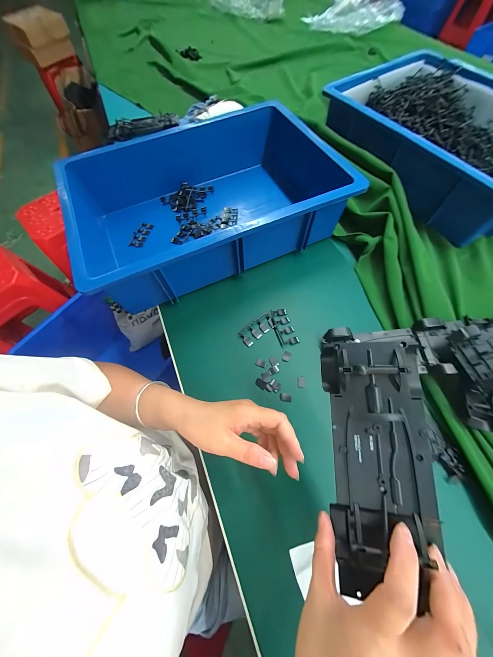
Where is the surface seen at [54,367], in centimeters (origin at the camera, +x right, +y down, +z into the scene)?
(-21.4, 4.4, 25.4)

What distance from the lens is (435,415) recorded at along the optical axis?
0.306 meters

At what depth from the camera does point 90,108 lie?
1237 millimetres

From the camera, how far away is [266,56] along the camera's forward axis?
764mm

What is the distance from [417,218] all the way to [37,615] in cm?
68.6

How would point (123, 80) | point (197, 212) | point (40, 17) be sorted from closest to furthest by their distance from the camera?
point (197, 212) → point (123, 80) → point (40, 17)

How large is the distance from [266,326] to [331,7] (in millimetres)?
1300

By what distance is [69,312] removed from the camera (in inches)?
36.56

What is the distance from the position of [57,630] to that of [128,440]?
11.4 cm

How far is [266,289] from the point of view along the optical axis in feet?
1.336

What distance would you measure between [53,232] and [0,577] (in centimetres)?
108.2

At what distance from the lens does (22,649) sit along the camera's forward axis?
4.82 inches

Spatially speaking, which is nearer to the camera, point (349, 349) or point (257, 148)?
point (349, 349)

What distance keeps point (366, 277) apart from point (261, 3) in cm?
123.9

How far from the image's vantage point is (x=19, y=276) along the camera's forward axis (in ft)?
2.573

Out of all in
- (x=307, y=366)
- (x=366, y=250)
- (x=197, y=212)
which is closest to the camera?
(x=307, y=366)

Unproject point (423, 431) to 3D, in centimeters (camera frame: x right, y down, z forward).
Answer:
(13.5, 7.8, 17.4)

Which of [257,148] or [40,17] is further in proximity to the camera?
[40,17]

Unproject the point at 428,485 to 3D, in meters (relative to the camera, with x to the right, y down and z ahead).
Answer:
(0.133, 0.115, 0.167)

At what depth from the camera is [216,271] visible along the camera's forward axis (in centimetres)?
38.8

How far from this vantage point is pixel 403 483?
0.560ft

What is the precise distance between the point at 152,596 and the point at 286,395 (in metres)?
0.232

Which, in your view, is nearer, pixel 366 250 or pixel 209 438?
pixel 209 438
